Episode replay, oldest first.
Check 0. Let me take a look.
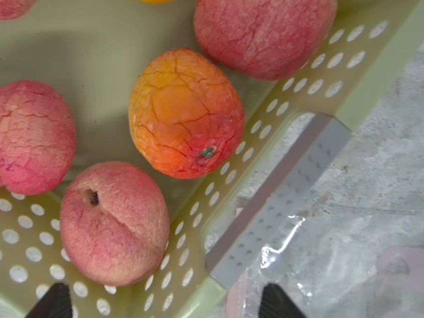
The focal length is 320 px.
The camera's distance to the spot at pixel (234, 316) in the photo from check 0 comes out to 24.9cm.
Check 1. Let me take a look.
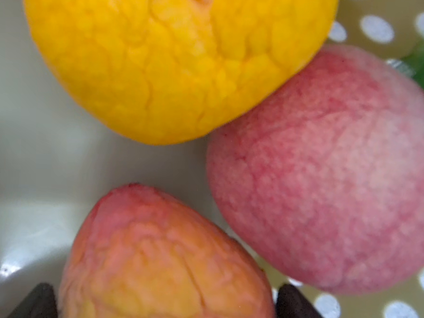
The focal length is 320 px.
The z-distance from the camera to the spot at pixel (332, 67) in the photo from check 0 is 16.2cm.
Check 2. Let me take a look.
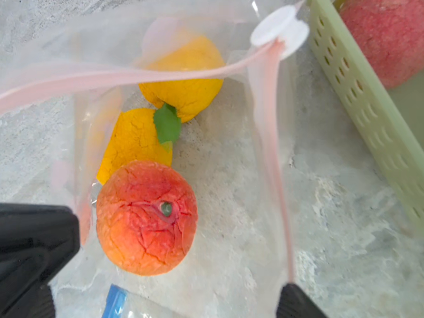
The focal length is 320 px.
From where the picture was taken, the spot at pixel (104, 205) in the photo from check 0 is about 16.7cm away.
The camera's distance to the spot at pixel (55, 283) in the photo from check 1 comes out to 12.7cm.
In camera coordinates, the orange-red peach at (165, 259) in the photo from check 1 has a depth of 8.3cm.
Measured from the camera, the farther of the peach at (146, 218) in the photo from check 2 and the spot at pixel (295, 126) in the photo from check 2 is the spot at pixel (295, 126) in the photo from check 2.
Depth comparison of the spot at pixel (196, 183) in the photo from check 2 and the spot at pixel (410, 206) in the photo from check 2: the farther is the spot at pixel (196, 183) in the photo from check 2.
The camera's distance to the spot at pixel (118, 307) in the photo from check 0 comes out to 17.9cm.
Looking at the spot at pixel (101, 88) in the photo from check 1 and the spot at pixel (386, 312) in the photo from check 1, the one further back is the spot at pixel (386, 312) in the photo from check 1.
